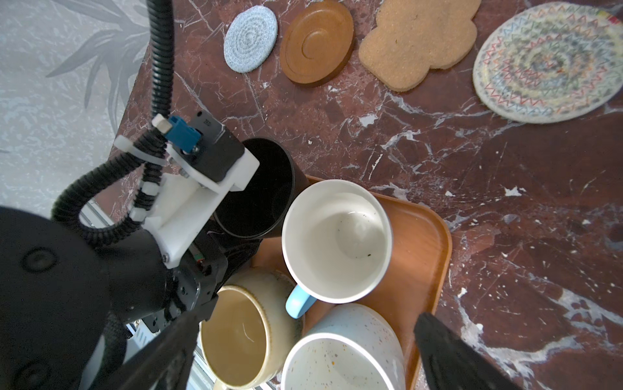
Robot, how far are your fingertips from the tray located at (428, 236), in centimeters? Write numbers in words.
eighteen centimetres
